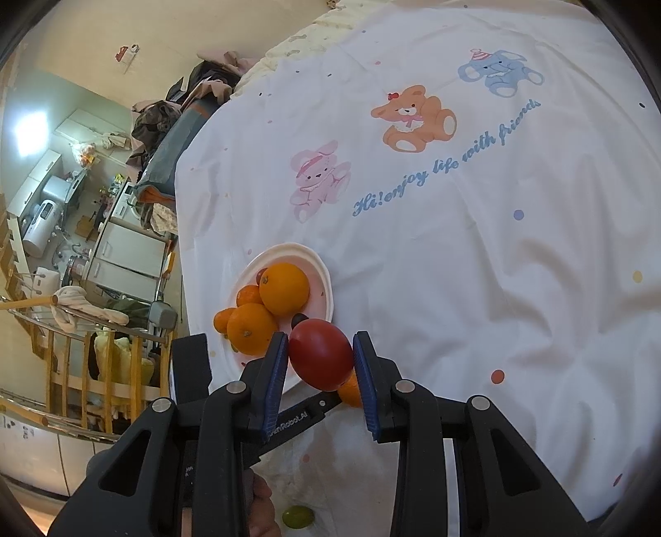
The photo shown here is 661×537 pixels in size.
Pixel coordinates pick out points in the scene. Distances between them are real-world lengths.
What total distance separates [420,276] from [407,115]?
22.5 centimetres

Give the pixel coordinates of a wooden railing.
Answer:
(62, 371)

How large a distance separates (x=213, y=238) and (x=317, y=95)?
14.47 inches

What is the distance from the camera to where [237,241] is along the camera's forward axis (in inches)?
17.03

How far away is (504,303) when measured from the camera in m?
0.162

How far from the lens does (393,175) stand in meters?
0.270

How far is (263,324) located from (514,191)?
0.982ft

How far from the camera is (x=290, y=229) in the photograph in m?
0.361

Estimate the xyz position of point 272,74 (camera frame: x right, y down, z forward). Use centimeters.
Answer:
(-14.9, -62.7, 61.0)

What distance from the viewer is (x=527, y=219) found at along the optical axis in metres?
0.158

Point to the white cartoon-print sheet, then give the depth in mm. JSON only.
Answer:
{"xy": [454, 247], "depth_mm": 205}

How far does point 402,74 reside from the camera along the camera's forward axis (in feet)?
1.003

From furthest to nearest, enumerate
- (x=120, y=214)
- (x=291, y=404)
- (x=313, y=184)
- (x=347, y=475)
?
(x=120, y=214) > (x=313, y=184) > (x=291, y=404) > (x=347, y=475)

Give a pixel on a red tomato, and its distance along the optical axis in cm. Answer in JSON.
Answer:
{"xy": [321, 354], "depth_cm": 11.1}

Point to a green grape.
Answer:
(298, 516)

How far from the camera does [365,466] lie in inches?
6.90

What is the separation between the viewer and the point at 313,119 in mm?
416

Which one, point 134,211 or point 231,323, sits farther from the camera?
point 134,211

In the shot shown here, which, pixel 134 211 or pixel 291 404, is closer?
pixel 291 404

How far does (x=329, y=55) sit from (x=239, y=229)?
0.524 meters

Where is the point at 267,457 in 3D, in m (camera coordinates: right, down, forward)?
(-0.064, 0.221, 0.244)
